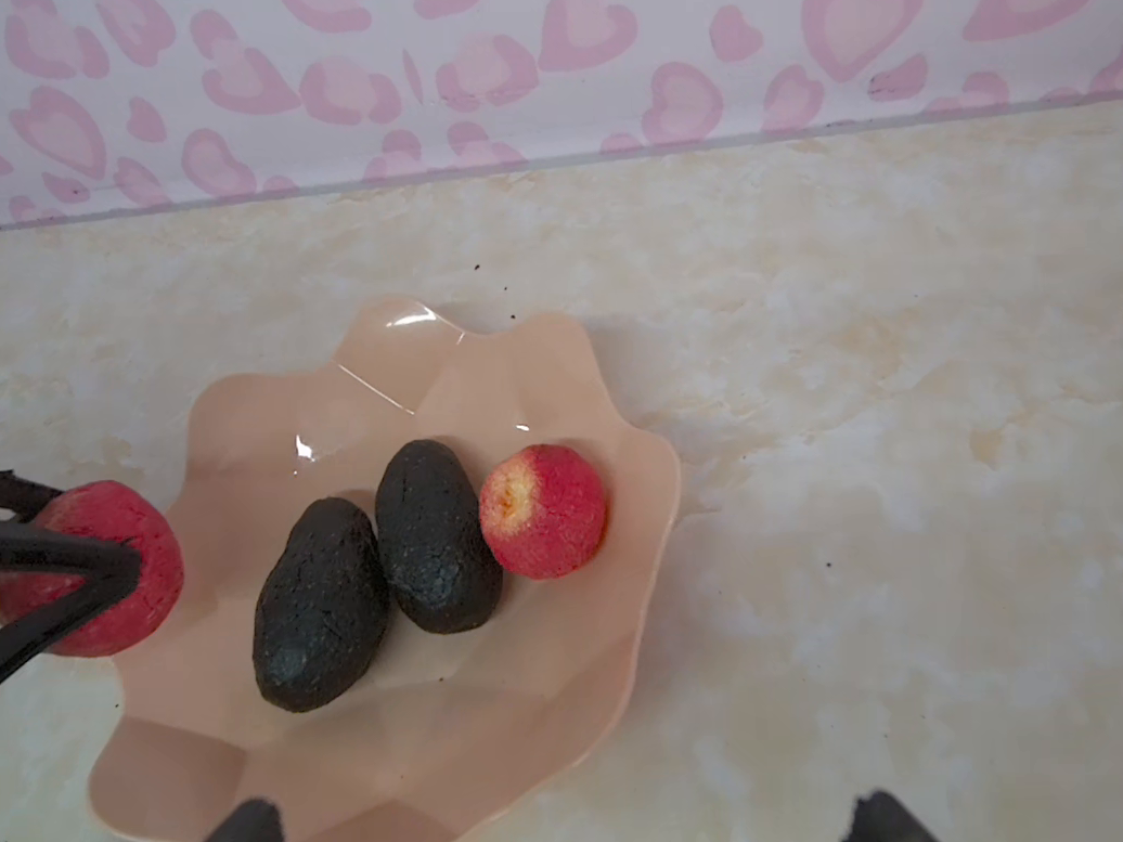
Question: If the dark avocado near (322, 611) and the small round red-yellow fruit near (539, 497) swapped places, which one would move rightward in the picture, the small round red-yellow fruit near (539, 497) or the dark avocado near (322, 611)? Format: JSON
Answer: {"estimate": "the dark avocado"}

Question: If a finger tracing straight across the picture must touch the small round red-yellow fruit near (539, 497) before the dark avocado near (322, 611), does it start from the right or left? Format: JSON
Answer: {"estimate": "right"}

